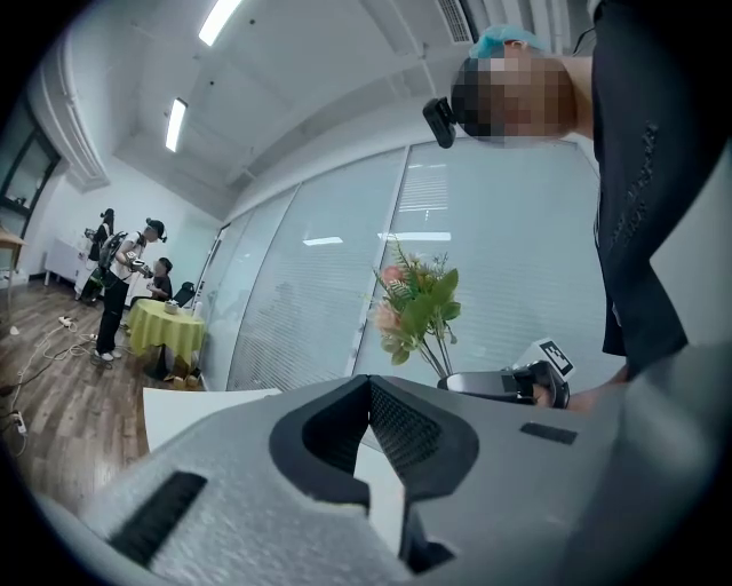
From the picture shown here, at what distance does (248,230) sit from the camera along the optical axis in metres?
1.747

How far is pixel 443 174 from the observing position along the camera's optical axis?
2.401 feet

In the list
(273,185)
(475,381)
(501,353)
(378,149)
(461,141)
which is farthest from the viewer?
(273,185)

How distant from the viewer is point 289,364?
2.611 feet

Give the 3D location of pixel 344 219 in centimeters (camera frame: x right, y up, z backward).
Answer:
(-12.5, 41.4, -94.2)

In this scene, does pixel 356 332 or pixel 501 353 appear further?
pixel 356 332

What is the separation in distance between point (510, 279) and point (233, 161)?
4022 millimetres

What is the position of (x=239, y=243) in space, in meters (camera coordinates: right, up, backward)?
(-1.539, 0.583, -1.781)

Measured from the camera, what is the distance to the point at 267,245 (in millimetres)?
1332

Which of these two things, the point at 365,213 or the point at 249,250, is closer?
the point at 365,213

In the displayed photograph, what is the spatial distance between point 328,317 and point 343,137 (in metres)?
1.795

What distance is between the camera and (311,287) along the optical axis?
0.883 metres

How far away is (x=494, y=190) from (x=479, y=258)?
1.171 feet

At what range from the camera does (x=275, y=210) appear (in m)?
1.527

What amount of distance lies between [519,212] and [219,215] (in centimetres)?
440.5

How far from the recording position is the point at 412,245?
0.687m

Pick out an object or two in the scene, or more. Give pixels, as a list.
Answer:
- flowers (420,309)

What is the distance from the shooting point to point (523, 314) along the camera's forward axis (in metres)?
0.431
